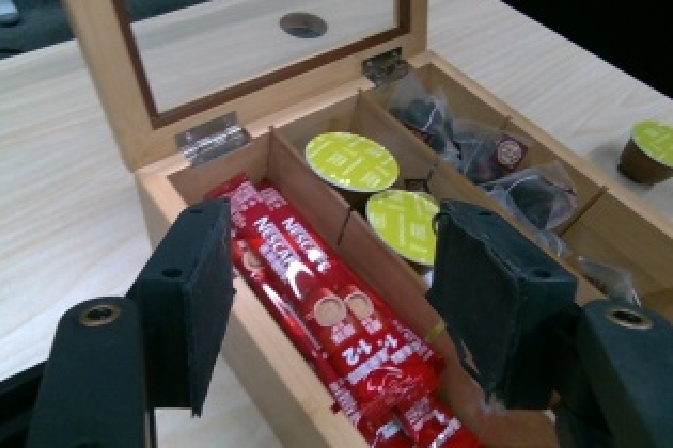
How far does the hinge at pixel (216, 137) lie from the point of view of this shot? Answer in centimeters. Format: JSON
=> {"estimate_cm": 25.7}
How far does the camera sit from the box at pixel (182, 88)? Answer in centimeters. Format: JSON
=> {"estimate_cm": 24.5}
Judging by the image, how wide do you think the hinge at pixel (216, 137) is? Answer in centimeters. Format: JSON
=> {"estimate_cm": 1.9}
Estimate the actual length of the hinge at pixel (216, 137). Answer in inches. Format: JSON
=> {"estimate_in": 1.4}
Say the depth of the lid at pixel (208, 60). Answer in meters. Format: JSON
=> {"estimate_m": 0.251}
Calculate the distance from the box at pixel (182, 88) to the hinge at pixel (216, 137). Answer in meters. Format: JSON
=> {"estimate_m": 0.031}
